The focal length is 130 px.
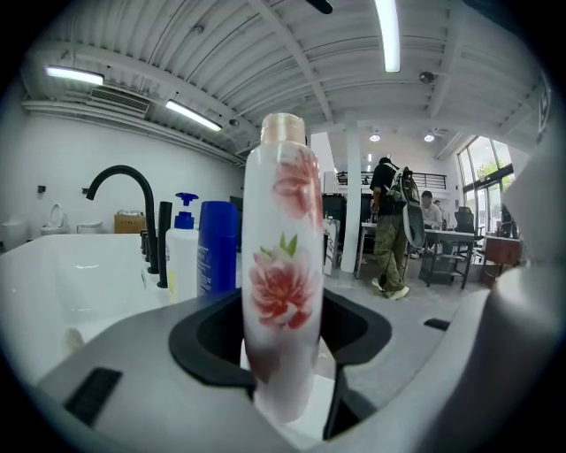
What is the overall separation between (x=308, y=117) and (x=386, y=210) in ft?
8.229

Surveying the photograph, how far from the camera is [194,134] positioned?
9.116ft

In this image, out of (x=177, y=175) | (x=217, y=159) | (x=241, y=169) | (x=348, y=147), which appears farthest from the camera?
(x=241, y=169)

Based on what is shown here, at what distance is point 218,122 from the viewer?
8.093ft

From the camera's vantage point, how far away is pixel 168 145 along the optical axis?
2381mm

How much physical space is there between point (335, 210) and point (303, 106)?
215.1 cm

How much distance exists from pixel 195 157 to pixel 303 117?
9.770ft

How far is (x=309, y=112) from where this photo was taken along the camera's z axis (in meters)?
2.216

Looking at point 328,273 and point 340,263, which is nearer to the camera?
point 328,273

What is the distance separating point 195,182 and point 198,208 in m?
0.721

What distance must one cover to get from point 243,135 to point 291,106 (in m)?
1.588

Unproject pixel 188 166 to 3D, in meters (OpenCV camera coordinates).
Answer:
(-2.503, -1.574, 2.971)

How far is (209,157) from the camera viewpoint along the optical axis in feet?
11.286

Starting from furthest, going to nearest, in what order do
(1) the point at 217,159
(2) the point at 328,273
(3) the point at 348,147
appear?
(1) the point at 217,159, (3) the point at 348,147, (2) the point at 328,273

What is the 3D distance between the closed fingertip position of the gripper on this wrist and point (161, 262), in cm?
30.4

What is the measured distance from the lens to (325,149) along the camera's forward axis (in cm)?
371.4

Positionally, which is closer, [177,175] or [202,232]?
[202,232]

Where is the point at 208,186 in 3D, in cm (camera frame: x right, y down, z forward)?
(-219.2, -116.3, 356.5)

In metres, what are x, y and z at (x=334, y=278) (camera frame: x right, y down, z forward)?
(0.734, 0.743, 1.736)

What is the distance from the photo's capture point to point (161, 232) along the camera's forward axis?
0.757 ft

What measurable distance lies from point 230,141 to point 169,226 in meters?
4.110

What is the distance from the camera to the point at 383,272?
121.2cm

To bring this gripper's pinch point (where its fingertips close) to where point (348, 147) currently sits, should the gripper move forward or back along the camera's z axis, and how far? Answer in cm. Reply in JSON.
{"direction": "forward", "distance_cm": 194.7}

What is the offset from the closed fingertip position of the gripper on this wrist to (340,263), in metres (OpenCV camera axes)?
(1.056, 0.635, 2.163)

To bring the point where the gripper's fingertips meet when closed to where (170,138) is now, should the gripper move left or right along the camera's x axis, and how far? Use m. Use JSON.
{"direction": "left", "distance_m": 2.703}

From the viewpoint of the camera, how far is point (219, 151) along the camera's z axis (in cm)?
329.9

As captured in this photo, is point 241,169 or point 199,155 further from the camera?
point 241,169
